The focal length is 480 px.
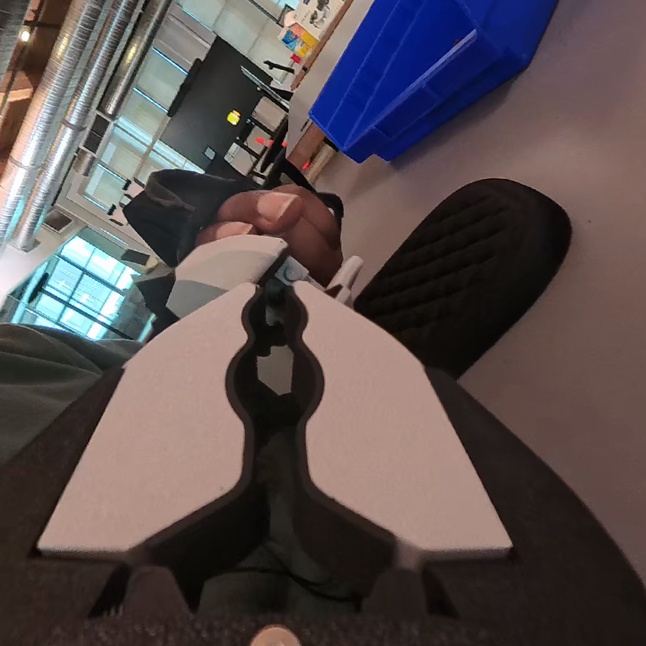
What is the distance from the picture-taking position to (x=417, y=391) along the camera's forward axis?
0.09 metres

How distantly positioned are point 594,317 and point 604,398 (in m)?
0.04

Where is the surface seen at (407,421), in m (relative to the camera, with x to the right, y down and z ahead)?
(0.014, 0.017, 0.085)

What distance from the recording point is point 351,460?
0.08 meters

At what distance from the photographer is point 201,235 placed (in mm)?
191

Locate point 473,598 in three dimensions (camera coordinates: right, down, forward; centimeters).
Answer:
(1.8, 3.4, 6.0)

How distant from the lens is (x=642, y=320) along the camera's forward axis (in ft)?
0.59

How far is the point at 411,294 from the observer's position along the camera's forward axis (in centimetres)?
28.4

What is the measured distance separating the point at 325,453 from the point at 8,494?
0.05 meters

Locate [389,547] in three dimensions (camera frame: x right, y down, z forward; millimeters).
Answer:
(8, 30, 66)

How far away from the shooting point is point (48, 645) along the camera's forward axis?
0.156 feet

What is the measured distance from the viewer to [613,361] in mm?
181

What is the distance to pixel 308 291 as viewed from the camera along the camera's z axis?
0.398 feet

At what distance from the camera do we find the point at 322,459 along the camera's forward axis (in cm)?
7.6
